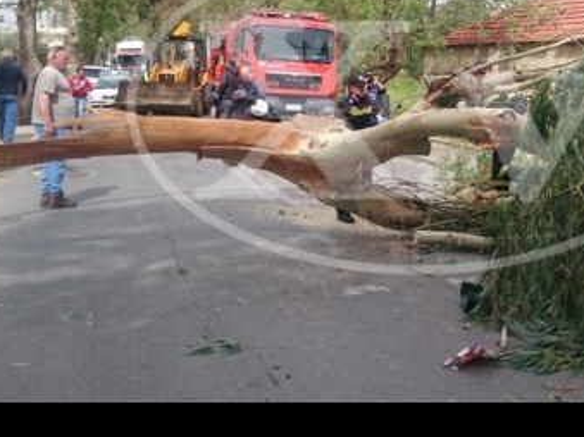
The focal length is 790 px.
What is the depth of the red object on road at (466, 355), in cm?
427.0
